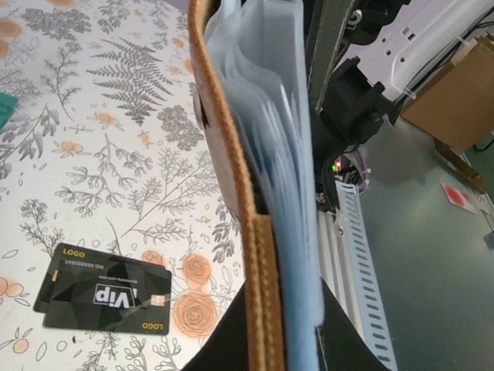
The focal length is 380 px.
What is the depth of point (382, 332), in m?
0.409
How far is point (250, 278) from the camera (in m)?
0.063
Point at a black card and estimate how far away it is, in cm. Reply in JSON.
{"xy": [110, 297], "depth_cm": 28.0}
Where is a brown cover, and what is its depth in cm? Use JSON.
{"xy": [260, 296], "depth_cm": 6.2}
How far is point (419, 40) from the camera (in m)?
0.425
